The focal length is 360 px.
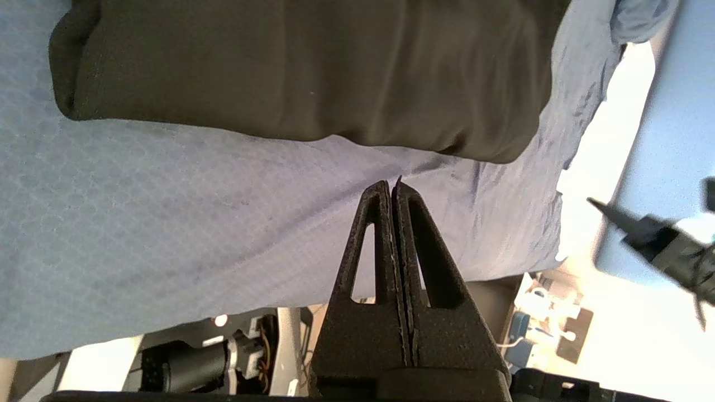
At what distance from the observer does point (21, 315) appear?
0.187 m

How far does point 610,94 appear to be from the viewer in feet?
3.657

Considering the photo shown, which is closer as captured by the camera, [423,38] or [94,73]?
[94,73]

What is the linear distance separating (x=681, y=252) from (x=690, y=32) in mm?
1418

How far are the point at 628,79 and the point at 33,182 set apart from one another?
59.76 inches

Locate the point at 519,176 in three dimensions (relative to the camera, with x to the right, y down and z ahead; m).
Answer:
(0.322, -0.059, 0.717)

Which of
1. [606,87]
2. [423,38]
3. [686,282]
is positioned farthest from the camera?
[606,87]

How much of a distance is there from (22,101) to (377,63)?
18.3 centimetres

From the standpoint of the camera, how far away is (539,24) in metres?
0.398

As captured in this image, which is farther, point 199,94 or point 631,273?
point 631,273

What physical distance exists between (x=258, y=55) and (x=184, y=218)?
0.111m

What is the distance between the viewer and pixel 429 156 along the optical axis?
1.349 ft

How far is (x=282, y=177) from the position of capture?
0.268 metres

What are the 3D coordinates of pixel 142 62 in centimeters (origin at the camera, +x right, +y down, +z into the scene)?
(-8.5, -5.7, 14.2)

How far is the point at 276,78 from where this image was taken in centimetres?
19.2

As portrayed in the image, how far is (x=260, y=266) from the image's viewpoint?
0.288 meters

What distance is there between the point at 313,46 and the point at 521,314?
138.5 centimetres

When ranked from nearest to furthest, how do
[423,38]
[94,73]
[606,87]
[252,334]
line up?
1. [94,73]
2. [423,38]
3. [252,334]
4. [606,87]

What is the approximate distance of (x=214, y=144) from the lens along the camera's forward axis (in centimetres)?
22.0

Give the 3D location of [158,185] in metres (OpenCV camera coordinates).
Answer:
(-0.114, -0.012, 0.206)

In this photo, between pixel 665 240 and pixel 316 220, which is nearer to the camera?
pixel 316 220

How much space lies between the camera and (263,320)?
2.709 feet

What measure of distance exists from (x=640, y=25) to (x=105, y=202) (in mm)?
1371
